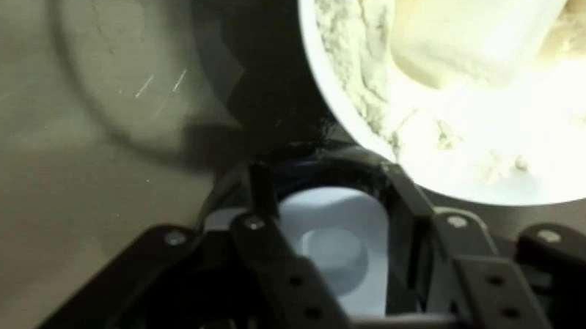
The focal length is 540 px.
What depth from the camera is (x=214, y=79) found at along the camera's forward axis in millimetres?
262

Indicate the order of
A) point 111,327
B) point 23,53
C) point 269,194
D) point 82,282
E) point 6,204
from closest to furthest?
point 111,327
point 269,194
point 23,53
point 6,204
point 82,282

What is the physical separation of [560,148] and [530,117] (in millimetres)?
17

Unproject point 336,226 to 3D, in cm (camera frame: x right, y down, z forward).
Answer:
(1.3, 1.9, 16.4)

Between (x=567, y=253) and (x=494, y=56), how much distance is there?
9.7cm

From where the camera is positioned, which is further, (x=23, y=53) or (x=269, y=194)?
(x=23, y=53)

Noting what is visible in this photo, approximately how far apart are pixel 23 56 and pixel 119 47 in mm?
49

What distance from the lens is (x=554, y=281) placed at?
0.124 metres

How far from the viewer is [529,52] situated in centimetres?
20.2

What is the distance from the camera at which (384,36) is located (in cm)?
19.3

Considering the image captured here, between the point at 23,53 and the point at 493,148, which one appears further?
the point at 23,53

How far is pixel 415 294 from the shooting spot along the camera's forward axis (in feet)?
0.508

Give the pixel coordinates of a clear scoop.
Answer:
[484,13]

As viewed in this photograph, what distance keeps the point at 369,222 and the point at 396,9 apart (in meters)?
0.076

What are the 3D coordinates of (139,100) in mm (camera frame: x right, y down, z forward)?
(-78, -33, 265)

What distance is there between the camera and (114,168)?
28.0 cm

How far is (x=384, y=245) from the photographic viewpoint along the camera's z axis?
0.550ft

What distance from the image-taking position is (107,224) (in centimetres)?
29.5
